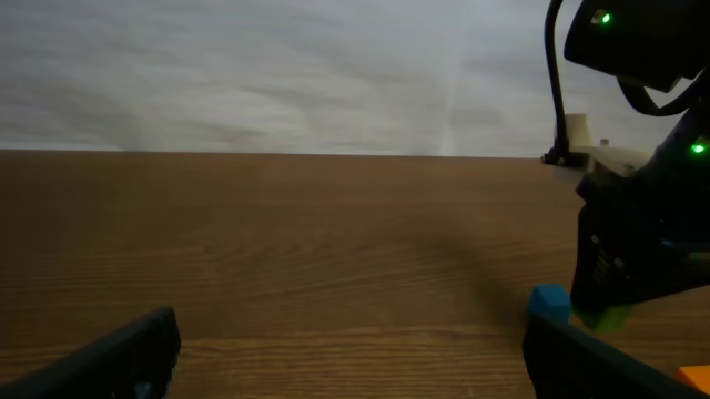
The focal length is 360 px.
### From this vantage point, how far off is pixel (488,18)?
55.2 centimetres.

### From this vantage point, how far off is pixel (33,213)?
42.0 centimetres.

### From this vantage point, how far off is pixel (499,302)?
34.6 centimetres.

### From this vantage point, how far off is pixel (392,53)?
56.4 centimetres.

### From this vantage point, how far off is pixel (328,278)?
35.9 centimetres.

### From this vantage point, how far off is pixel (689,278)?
19.1 centimetres.

